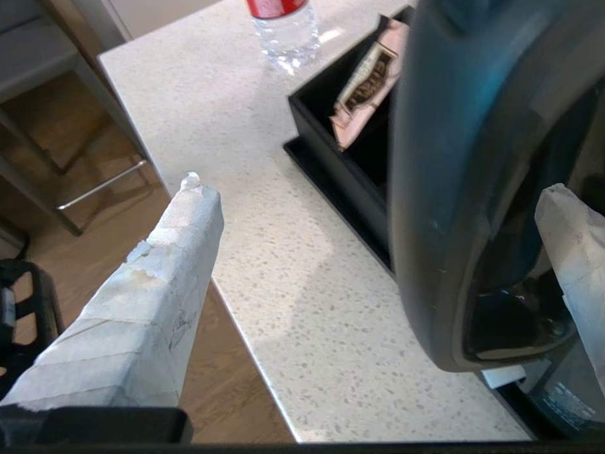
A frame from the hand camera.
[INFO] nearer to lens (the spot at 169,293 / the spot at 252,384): the spot at 169,293
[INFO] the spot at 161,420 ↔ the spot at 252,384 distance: 1069 millimeters
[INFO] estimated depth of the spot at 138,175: 1592 millimeters
